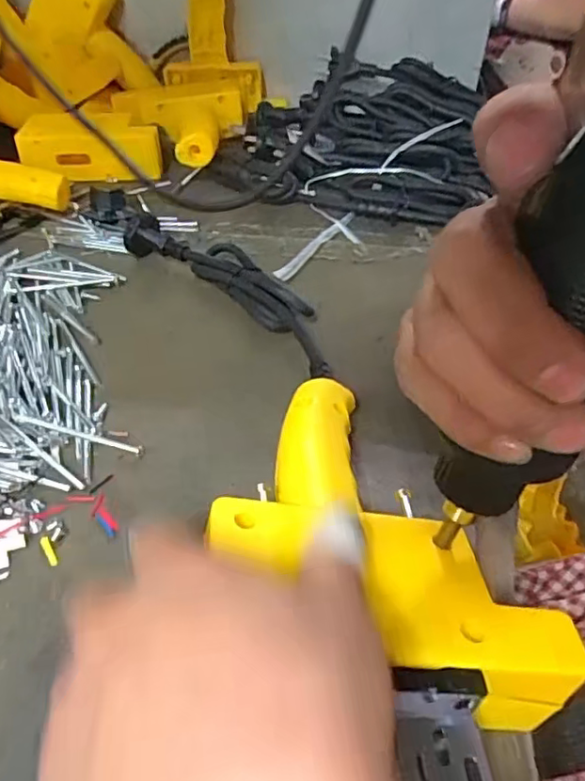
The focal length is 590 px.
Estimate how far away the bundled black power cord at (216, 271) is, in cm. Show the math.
Edges: (90, 203), (330, 368)
Real size ≈ 20.7 cm
Apparent size = sqrt((330 - 90)^2 + (368 - 203)^2) = 291 px
Distance = focal length * real size / apparent size = 590 * 20.7 / 291 = 42.0 cm
